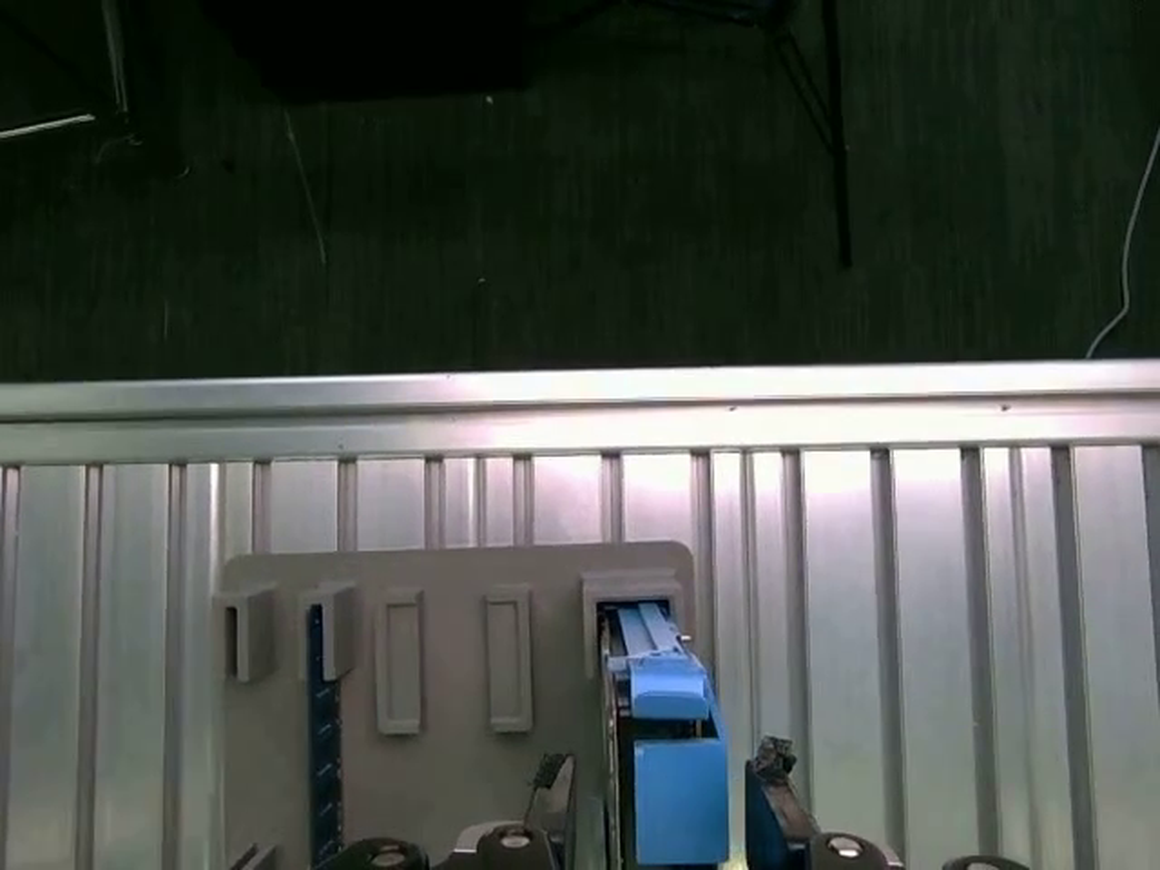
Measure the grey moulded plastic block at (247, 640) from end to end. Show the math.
Physical size ≈ 3.7 cm
Edge pixels: (246, 590), (248, 682)
Size in the image = √((248 - 246)² + (682 - 590)²) = 92 px
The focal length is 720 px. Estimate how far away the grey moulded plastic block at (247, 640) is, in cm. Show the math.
Distance from the camera = focal length · physical size / size in the image = 720 · 3.7 / 92 = 29.0 cm
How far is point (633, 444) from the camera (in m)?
0.317
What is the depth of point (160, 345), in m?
1.159
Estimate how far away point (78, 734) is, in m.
0.315
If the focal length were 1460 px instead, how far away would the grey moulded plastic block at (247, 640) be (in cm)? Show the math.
Distance from the camera = focal length · physical size / size in the image = 1460 · 3.7 / 92 = 58.7 cm
